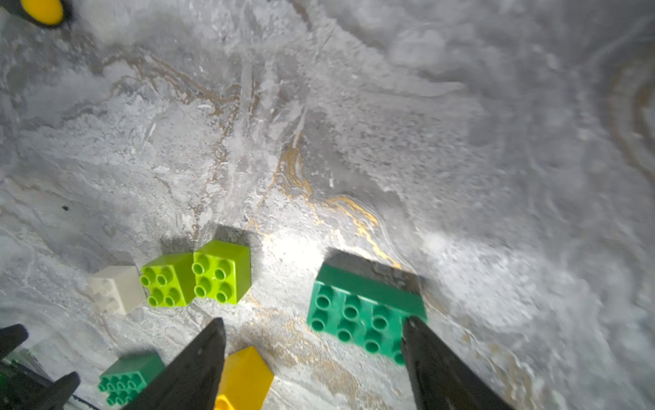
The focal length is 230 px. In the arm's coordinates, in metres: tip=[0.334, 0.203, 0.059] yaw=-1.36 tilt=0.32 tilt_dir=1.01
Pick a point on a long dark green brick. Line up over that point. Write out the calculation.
Long dark green brick: pixel (361, 312)
Going straight down, the gripper lands at: (335, 276)
Error right in the picture ≈ 0.017 m
Error up in the picture ≈ -0.015 m
Picture right, in the arm's axes = (cos(yaw), sin(yaw)) = (cos(-1.36), sin(-1.36)) = (0.209, -0.978)
Picture up, in the arm's axes = (-sin(yaw), cos(yaw)) = (0.978, 0.209)
Move = error right × picture right + error up × picture up = 0.017 × (0.209, -0.978) + (-0.015) × (0.978, 0.209) = (-0.011, -0.020) m
Goal = tip + move = (0.334, 0.203) + (-0.011, -0.020) = (0.323, 0.183) m
Distance to move = √((-0.011)² + (-0.020)²) = 0.023 m
Lined up before the move (within 0.02 m)? 0.023 ≥ 0.02, so no
